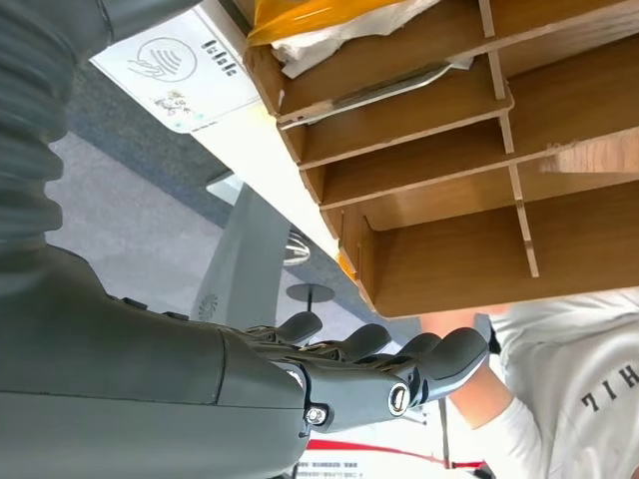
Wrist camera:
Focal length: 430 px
1. What is the depth value of the spot at pixel column 160, row 68?
Options: 0.84 m | 1.54 m | 0.46 m | 0.25 m
0.25 m
2. What depth would a depth sensor at the camera report for the spot at pixel column 228, row 20?
Options: 0.15 m | 0.23 m
0.23 m
3. The spot at pixel column 425, row 224 vs the spot at pixel column 576, row 125: is the first one nearer the camera?
Options: No | Yes
No
4. What distance is the spot at pixel column 422, row 251 from the camera at?
Options: 0.14 m | 0.27 m | 0.07 m
0.27 m
5. What distance separates the spot at pixel column 86, row 169 from the spot at pixel column 576, row 125?
Options: 1.82 m | 3.41 m | 0.97 m
1.82 m
